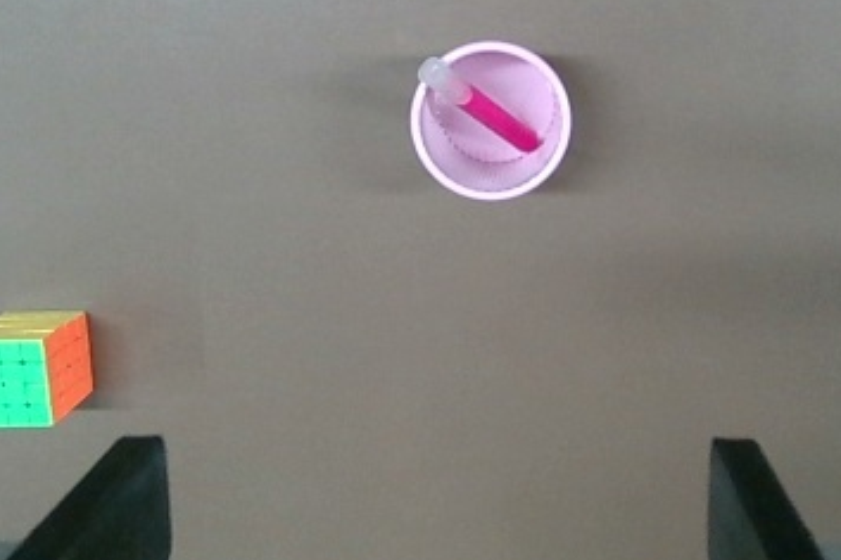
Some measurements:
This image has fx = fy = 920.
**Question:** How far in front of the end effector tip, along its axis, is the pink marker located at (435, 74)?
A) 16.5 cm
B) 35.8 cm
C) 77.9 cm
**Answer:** B

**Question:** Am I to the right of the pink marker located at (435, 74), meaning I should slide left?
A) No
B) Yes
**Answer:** B

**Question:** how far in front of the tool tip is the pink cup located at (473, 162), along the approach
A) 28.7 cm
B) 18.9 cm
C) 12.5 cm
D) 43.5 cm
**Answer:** D

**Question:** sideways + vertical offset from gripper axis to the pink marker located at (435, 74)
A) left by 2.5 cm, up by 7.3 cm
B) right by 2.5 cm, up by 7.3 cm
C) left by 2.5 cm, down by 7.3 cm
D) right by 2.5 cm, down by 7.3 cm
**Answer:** A

